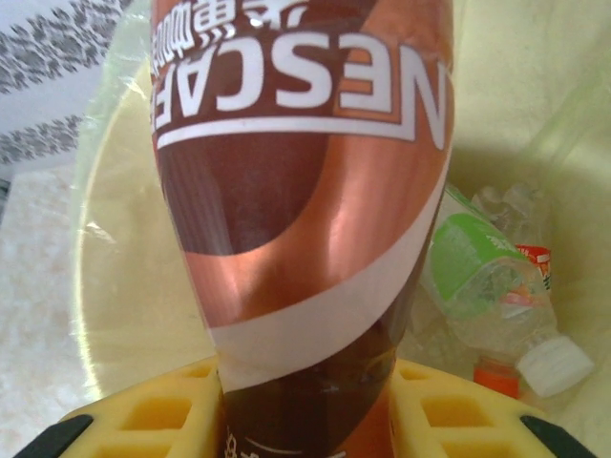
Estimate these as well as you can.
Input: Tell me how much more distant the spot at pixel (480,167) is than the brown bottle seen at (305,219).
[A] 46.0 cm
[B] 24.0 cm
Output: B
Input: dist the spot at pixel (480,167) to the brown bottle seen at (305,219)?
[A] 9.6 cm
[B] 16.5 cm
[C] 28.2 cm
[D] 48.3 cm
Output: C
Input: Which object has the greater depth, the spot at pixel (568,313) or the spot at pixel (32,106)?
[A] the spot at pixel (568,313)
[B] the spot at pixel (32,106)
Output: B
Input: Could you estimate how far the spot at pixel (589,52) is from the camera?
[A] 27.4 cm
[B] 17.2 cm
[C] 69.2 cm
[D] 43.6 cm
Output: B
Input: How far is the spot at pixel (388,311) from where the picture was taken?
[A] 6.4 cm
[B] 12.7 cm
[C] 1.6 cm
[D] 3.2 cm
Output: A
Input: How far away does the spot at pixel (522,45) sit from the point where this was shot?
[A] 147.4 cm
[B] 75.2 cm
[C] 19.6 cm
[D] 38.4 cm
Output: C
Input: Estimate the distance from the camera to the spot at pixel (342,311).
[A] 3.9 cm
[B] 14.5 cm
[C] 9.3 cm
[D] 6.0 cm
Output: D
